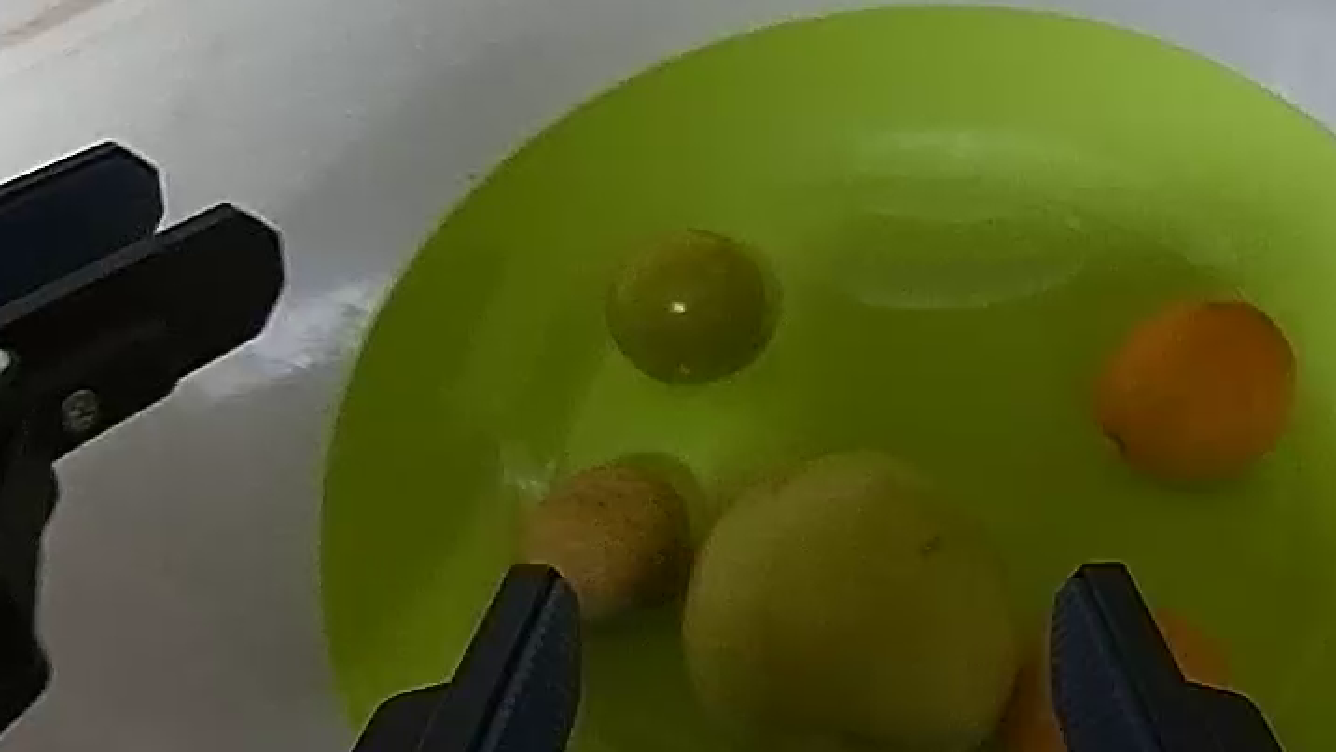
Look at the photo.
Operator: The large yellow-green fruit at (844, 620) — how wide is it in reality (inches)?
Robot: 1.9 inches
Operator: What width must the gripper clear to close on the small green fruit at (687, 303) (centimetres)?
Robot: 3.0 centimetres
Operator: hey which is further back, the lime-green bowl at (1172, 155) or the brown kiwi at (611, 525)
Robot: the lime-green bowl
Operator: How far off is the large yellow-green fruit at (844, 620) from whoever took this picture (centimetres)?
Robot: 14.6 centimetres
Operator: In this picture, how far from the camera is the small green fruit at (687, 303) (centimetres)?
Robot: 21.2 centimetres
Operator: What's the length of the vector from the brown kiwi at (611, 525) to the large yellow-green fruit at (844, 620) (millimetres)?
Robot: 53 millimetres
